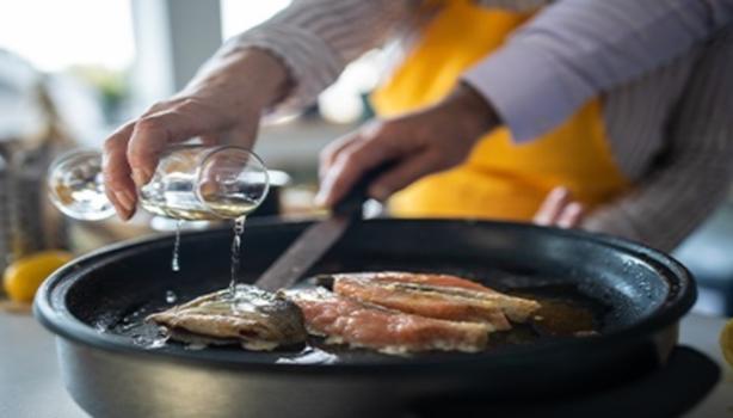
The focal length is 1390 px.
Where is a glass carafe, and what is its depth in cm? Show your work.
Location: (167, 185)
Edge pixels: (48, 185), (268, 180)
Apparent span = √((268 - 48)² + (185 - 180)²) = 220 px
True span ≈ 13.6 cm
Depth = focal length · true span / apparent span = 1390 · 13.6 / 220 = 85.9 cm
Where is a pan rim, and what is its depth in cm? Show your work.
Location: (396, 367)
Edge pixels: (38, 319), (688, 309)
Apparent span = √((688 - 38)² + (319 - 309)²) = 650 px
True span ≈ 34.3 cm
Depth = focal length · true span / apparent span = 1390 · 34.3 / 650 = 73.3 cm
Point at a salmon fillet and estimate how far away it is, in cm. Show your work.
Location: (436, 296)
Edge pixels: (333, 280), (534, 311)
Apparent span = √((534 - 333)² + (311 - 280)²) = 203 px
True span ≈ 12.7 cm
Depth = focal length · true span / apparent span = 1390 · 12.7 / 203 = 87.0 cm
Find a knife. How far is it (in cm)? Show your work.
Location: (318, 238)
Edge pixels: (266, 289), (390, 164)
Apparent span = √((390 - 266)² + (289 - 164)²) = 176 px
True span ≈ 12.5 cm
Depth = focal length · true span / apparent span = 1390 · 12.5 / 176 = 98.7 cm
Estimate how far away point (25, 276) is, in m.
1.07
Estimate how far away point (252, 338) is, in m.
0.80
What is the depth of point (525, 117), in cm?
107.4
